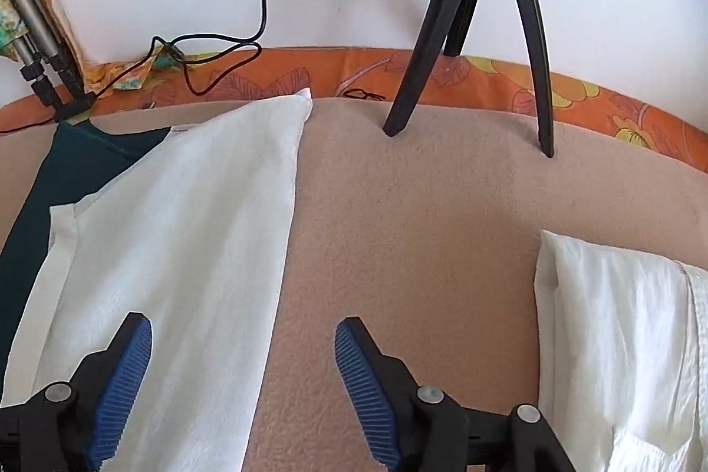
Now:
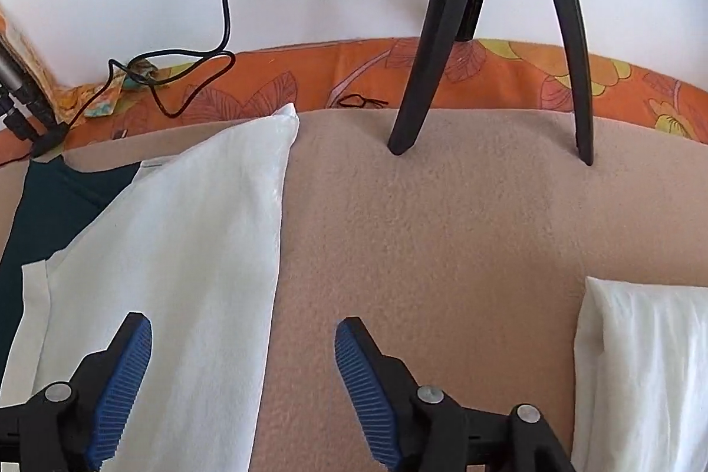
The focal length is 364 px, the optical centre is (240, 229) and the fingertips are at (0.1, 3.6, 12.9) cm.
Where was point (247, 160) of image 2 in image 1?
[272, 125]
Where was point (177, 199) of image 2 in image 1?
[207, 155]
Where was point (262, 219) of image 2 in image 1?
[282, 169]
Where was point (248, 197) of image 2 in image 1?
[272, 151]
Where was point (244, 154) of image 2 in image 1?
[270, 119]
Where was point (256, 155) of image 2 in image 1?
[280, 123]
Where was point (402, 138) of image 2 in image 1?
[395, 123]
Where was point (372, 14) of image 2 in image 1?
[378, 27]
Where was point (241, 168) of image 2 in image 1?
[267, 131]
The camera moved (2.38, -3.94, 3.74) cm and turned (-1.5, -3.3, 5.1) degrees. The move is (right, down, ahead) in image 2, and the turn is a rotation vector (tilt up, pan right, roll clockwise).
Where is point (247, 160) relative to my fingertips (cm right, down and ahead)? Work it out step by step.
In image 1: (272, 125)
Lens distortion: too large to triangulate
Depth by eye ≈ 19.1 cm
Right of the camera = (x − centre x) × depth / focal length = (247 − 240) × 19.1 / 364 = 0.4 cm
Down from the camera = (y − centre y) × depth / focal length = (160 − 229) × 19.1 / 364 = -3.6 cm
From the fingertips = (right, down, depth) − fingertips = (0.4, -3.6, 19.1) − (0.1, 3.6, 12.9) = (0.3, -7.2, 6.2) cm
If I closed now, would that point be between the fingertips? no
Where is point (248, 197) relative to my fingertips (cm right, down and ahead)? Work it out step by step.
In image 1: (272, 151)
Lens distortion: small
Without the rotation = (272, 151) rotated by (1.5, 3.3, -5.1) degrees = (286, 137)
Parallax in y = 137 − 197 = -60 px
Pixels from centre = 137 − 229 = -92 px
Depth = (focal length × move down − pixels from centre × move ahead) / parallax = (364 × (-3.94) − (-92) × 3.74) / (-60) = (-1434.16 − (-344.08)) / (-60) = -1090.08 / (-60) = 18.2 cm
Right of the camera = (x − centre x) × depth / focal length = (248 − 240) × 18.2 / 364 = 0.4 cm
Down from the camera = (y − centre y) × depth / focal length = (197 − 229) × 18.2 / 364 = -1.6 cm
From the fingertips = (right, down, depth) − fingertips = (0.4, -1.6, 18.2) − (0.1, 3.6, 12.9) = (0.3, -5.2, 5.3) cm
If I closed now, would that point be between the fingertips? no
